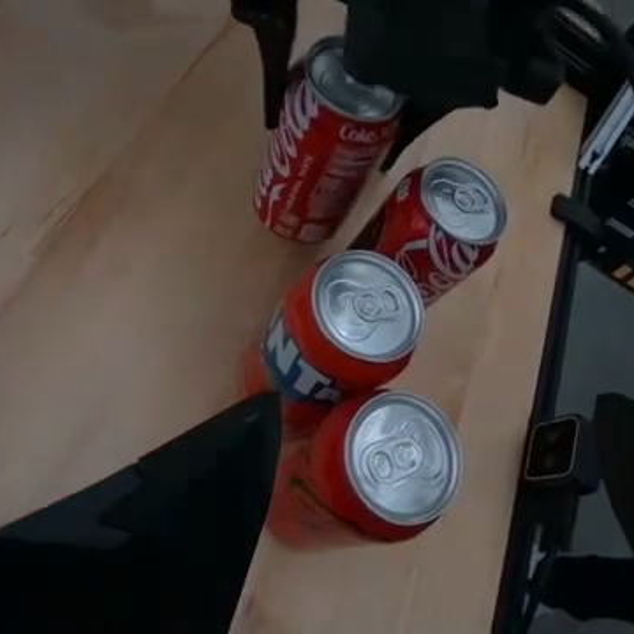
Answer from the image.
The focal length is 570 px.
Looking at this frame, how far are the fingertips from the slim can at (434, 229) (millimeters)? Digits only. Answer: 196
